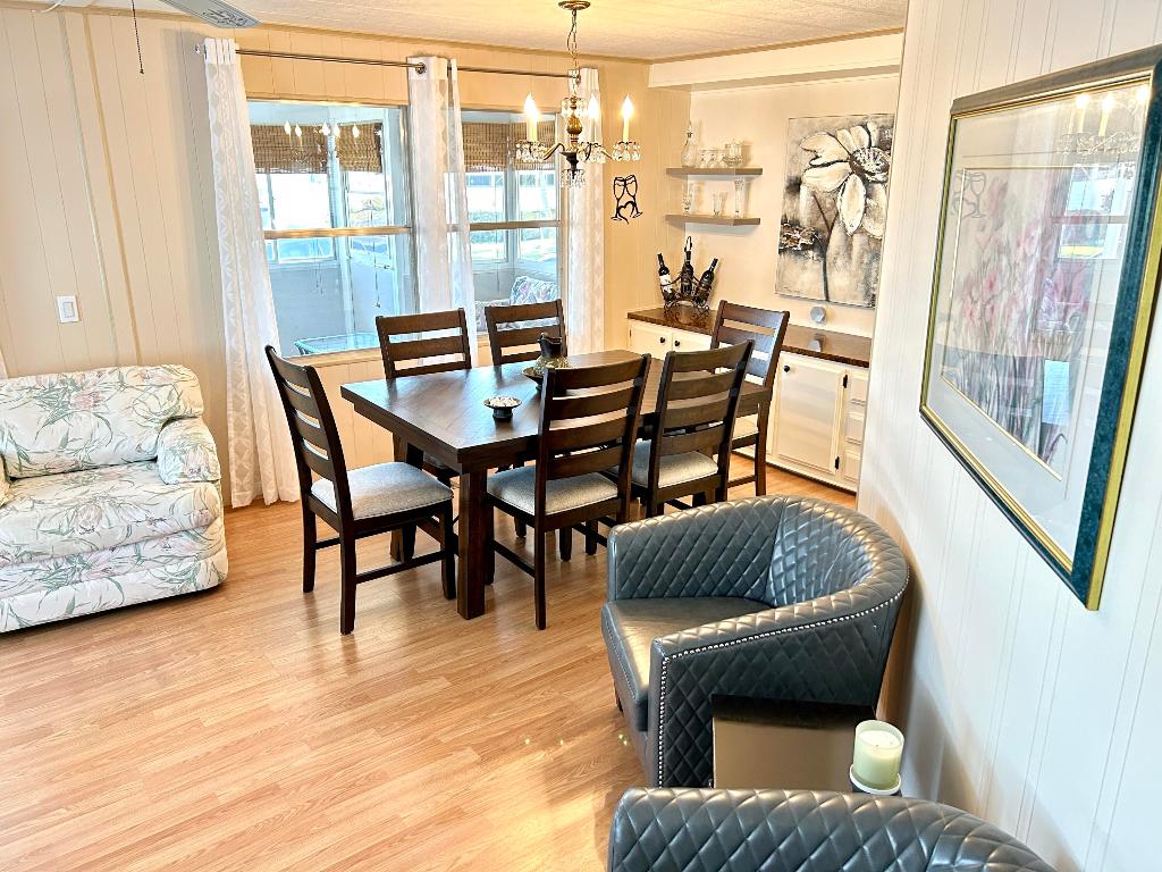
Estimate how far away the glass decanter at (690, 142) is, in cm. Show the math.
Opposite edges: (691, 123), (691, 167)
Real size ≈ 28.5 cm
Size in the image = 167 - 123 = 44 px
Focal length ≈ 870 px
Depth = focal length × real size / size in the image = 870 × 28.5 / 44 = 563.5 cm
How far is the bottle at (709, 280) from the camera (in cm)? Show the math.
Opposite edges: (715, 257), (703, 298)
Real size ≈ 27.0 cm
Size in the image = √((715 - 703)² + (298 - 257)²) = 43 px
Depth = focal length × real size / size in the image = 870 × 27.0 / 43 = 546.3 cm
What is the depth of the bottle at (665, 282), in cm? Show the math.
Opposite edges: (660, 253), (670, 305)
Real size ≈ 35.8 cm
Size in the image = √((670 - 660)² + (305 - 253)²) = 53 px
Depth = focal length × real size / size in the image = 870 × 35.8 / 53 = 587.7 cm
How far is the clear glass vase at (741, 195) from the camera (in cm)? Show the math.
Opposite edges: (740, 178), (741, 218)
Real size ≈ 24.9 cm
Size in the image = √((741 - 740)² + (218 - 178)²) = 40 px
Depth = focal length × real size / size in the image = 870 × 24.9 / 40 = 541.6 cm
